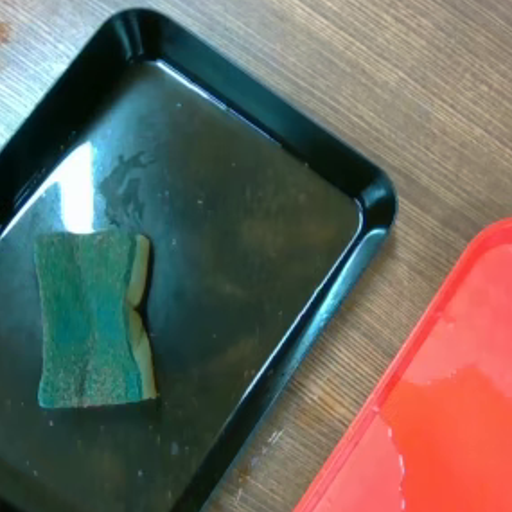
Question: Hooking the green sponge and towing it rightward across the picture would take it which way, toward the centre or away from the centre?
Answer: Toward the centre.

Question: Would panning the wrist camera slightly left bring the green sponge nearer the image centre?
Answer: Yes.

